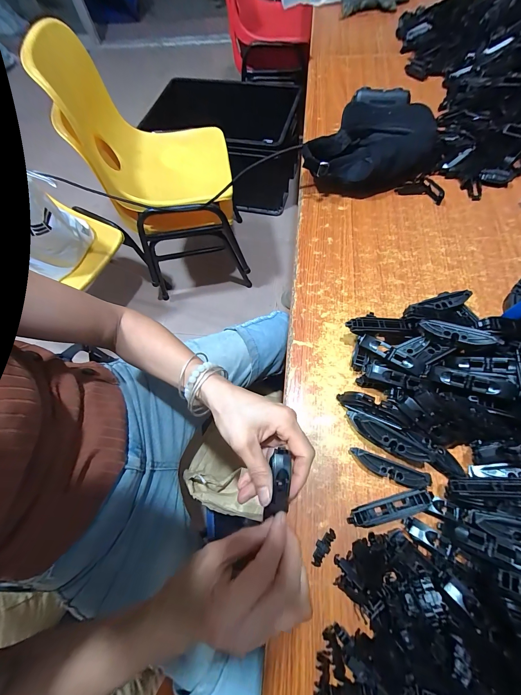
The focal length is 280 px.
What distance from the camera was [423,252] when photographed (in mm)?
420

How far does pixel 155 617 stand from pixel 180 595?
0.114 feet

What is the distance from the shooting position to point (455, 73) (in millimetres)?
579

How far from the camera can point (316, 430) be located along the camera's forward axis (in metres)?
0.324

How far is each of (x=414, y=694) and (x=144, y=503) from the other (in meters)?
0.339

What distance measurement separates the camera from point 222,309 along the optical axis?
1103 millimetres

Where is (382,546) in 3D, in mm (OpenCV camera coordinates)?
(118, 192, 266)

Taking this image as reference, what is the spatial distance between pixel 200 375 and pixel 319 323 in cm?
18.2

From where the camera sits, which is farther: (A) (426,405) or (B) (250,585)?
(A) (426,405)

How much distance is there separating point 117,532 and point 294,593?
28.5 centimetres

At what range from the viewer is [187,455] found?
0.561 metres

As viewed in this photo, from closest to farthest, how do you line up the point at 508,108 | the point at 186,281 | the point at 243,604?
1. the point at 243,604
2. the point at 508,108
3. the point at 186,281

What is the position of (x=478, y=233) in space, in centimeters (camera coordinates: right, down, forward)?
(33.8, -17.7, 42.9)

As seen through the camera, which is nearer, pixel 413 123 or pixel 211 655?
pixel 211 655

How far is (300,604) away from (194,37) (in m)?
2.687

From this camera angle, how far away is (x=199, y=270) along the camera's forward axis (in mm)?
1157

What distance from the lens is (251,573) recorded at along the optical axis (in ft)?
0.634

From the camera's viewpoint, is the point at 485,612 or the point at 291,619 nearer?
the point at 291,619

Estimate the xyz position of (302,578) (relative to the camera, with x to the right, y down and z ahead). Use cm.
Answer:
(3.1, 16.9, 20.2)

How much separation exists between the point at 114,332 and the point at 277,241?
979mm

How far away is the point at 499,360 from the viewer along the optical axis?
0.287 metres

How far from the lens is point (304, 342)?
1.214ft

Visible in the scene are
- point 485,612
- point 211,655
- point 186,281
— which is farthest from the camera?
point 186,281
